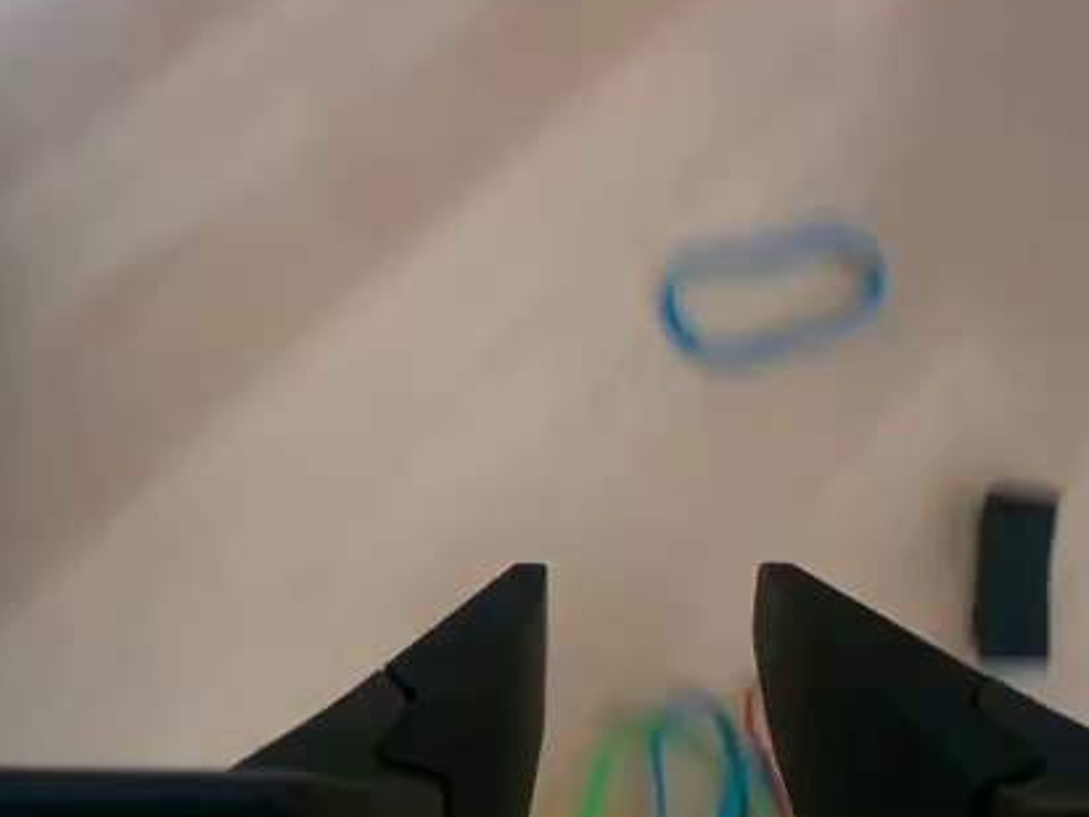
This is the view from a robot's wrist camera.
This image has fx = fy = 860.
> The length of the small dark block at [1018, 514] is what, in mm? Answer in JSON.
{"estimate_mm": 50}
